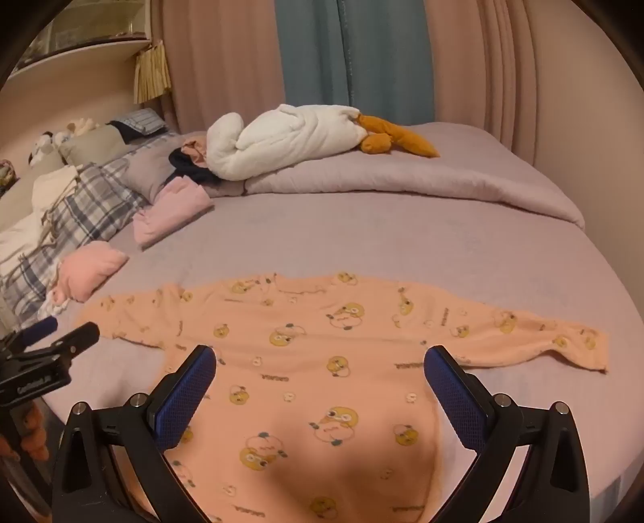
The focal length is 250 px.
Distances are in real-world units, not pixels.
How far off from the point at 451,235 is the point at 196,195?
0.652 m

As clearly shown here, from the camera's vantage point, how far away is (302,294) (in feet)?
1.184

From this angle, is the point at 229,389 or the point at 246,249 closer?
the point at 229,389

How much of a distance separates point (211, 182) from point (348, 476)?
799 millimetres

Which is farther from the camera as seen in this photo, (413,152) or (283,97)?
(283,97)

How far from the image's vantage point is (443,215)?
19.70 inches

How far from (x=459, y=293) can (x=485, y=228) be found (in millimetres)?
233

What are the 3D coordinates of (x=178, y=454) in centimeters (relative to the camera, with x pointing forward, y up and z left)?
(18.3, -19.4, 15.5)

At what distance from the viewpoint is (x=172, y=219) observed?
1.872 feet

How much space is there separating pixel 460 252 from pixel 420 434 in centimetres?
32.4

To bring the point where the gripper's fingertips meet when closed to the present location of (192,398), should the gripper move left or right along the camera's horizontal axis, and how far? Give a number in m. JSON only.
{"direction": "left", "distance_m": 0.051}

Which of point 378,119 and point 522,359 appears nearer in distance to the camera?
point 522,359

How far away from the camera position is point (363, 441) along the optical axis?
0.197 m

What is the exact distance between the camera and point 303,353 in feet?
0.909

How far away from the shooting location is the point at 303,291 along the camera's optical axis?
364 millimetres

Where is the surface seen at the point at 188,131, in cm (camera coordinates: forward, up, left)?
(124.3, 94.6, 86.6)

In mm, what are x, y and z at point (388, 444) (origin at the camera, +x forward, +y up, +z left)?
(191, -160, -63)

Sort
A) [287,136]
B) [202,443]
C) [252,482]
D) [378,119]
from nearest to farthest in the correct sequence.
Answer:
[252,482] → [202,443] → [287,136] → [378,119]

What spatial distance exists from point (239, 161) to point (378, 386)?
649 millimetres

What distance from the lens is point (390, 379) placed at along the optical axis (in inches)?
9.58

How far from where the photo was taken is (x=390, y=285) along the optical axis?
35.0 centimetres

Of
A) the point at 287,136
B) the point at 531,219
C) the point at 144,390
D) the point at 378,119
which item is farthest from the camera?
the point at 378,119

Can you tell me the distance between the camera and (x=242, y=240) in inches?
20.00

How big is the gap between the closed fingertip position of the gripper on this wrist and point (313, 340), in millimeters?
164

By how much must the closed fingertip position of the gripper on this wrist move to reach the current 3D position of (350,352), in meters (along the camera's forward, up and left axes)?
(0.135, -0.048, -0.030)

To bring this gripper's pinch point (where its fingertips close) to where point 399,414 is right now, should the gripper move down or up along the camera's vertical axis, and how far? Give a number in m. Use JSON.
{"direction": "down", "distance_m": 0.102}

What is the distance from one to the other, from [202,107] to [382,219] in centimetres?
141.5
